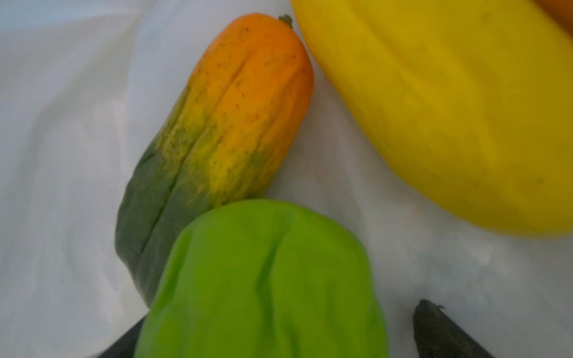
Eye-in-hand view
(1) How far is the spot at pixel 269,124 located from the spot at pixel 466,240? (Unit: centimetres)
Solution: approximately 8.6 centimetres
(2) Tell me if the spot at pixel 86,32 is farther away than the spot at pixel 490,317. (yes/no)
Solution: yes
(3) distance from camera to the spot at pixel 466,240? (Unit: centimetres)
Solution: approximately 9.4 centimetres
